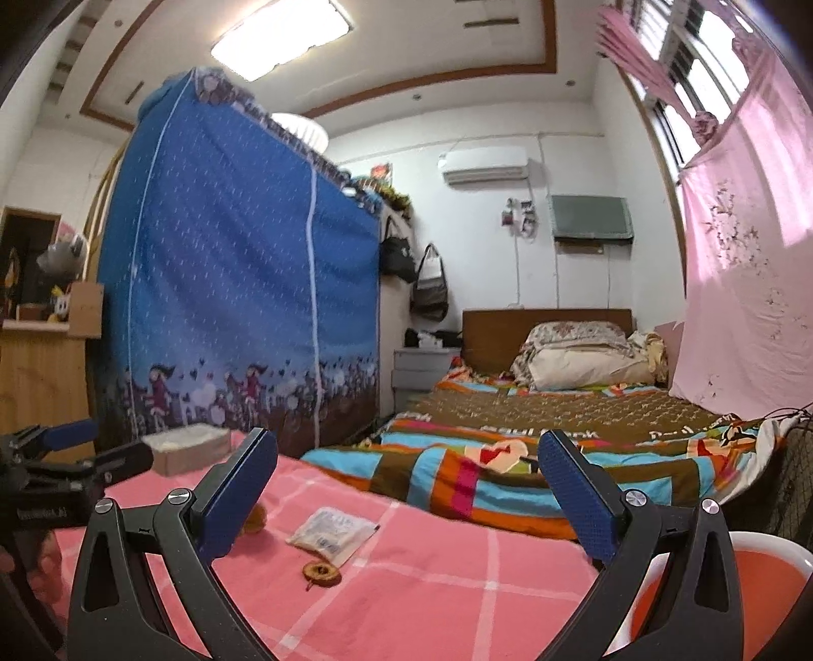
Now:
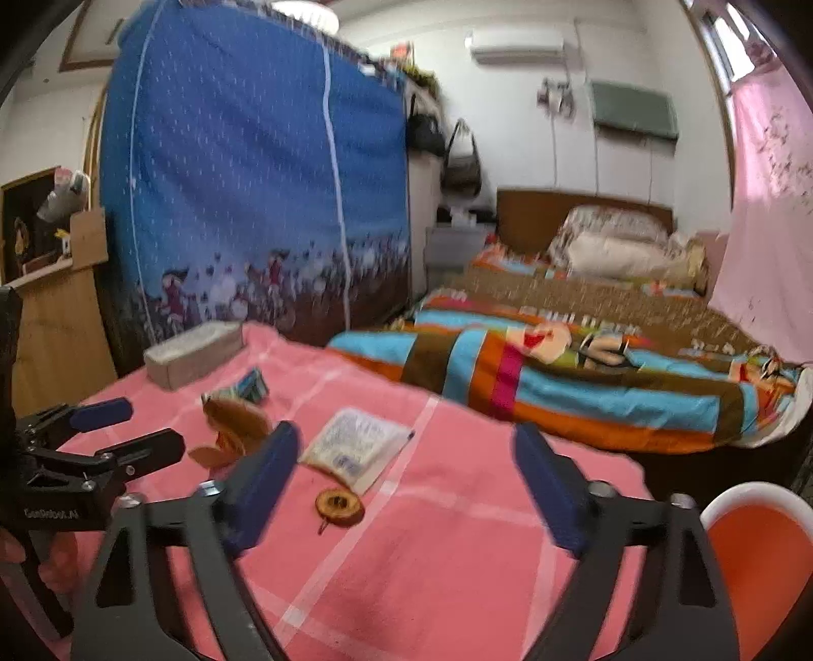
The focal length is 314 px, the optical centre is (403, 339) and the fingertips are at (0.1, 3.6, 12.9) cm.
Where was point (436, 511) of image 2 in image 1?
[397, 577]
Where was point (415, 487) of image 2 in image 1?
[380, 562]
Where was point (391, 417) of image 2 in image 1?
[361, 515]
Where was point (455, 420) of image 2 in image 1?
[413, 517]
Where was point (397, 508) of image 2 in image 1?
[366, 575]
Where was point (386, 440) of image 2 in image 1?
[357, 530]
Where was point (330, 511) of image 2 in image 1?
[315, 575]
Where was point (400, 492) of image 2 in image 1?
[369, 565]
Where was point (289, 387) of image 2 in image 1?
[276, 489]
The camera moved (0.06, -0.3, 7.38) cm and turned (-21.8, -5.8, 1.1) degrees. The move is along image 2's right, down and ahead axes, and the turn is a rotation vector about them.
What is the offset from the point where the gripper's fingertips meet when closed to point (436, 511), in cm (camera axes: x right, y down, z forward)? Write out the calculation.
In image 1: (397, 577)
Lens distortion: too large to triangulate
Depth ≈ 16.1 cm
Right of the camera ≈ 1.9 cm
Down from the camera ≈ 9.9 cm
From the fingertips = (right, down, depth) − fingertips = (1.9, 9.9, 16.1) − (0.1, 3.6, 12.9) = (1.8, 6.3, 3.2) cm
Would the fingertips close on that exact spot? no
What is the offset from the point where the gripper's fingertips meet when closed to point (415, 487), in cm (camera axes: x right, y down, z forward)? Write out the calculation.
In image 1: (380, 562)
Lens distortion: too large to triangulate
Depth ≈ 17.8 cm
Right of the camera ≈ 0.7 cm
Down from the camera ≈ 9.2 cm
From the fingertips = (right, down, depth) − fingertips = (0.7, 9.2, 17.8) − (0.1, 3.6, 12.9) = (0.6, 5.6, 4.9) cm
Would the fingertips close on that exact spot? no
